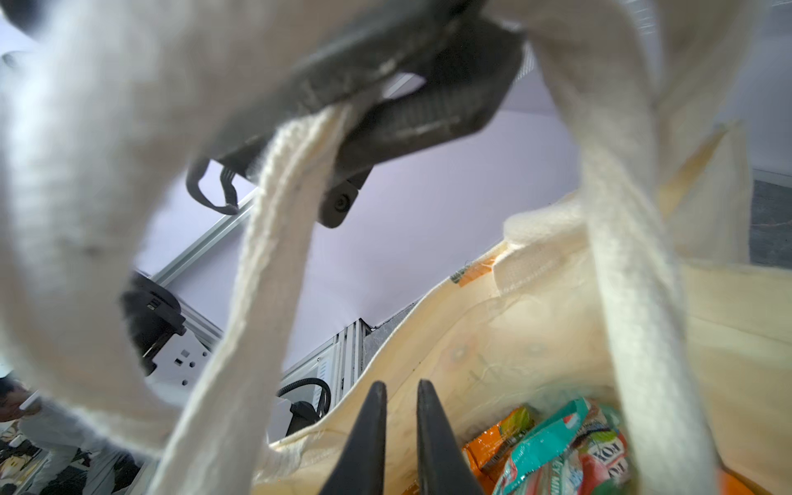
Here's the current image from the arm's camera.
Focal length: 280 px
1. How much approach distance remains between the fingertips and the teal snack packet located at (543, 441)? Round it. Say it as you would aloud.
seven centimetres
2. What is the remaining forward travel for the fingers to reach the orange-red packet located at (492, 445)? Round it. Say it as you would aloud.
eight centimetres
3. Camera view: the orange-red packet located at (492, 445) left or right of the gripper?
right
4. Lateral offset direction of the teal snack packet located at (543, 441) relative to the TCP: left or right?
right
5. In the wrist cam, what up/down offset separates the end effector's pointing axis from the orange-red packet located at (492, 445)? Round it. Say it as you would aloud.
down by seventeen centimetres
